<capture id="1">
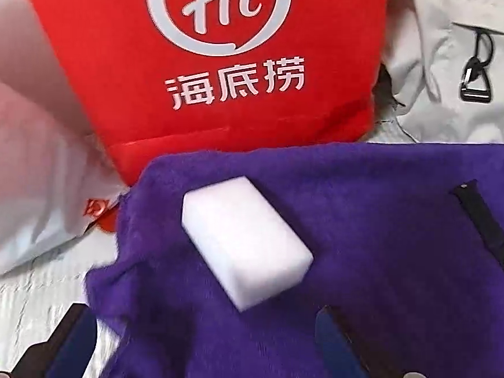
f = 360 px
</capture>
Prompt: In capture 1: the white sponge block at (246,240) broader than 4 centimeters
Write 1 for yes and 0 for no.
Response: 1

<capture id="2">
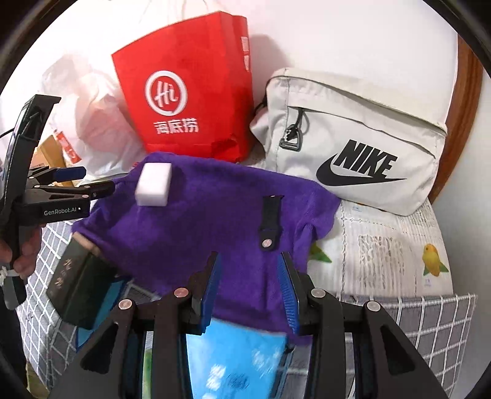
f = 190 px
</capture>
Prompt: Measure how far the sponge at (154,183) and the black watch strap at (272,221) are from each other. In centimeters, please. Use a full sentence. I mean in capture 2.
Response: The distance from the sponge at (154,183) to the black watch strap at (272,221) is 19.6 centimeters.

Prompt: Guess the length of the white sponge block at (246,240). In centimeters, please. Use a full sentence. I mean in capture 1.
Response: Physically, the white sponge block at (246,240) is about 8.6 centimeters in length.

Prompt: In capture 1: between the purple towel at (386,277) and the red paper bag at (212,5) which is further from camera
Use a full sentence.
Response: Of the purple towel at (386,277) and the red paper bag at (212,5), the one with the larger depth is the purple towel.

